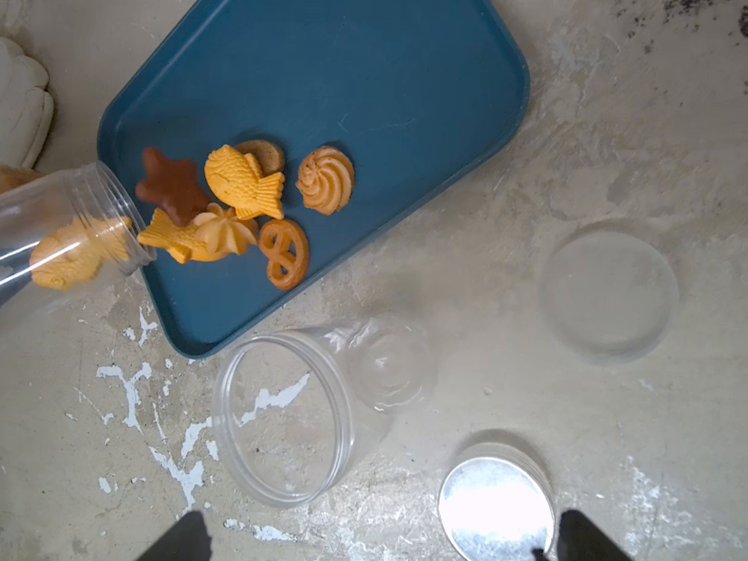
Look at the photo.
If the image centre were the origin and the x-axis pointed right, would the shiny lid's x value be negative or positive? positive
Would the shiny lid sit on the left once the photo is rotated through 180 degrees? yes
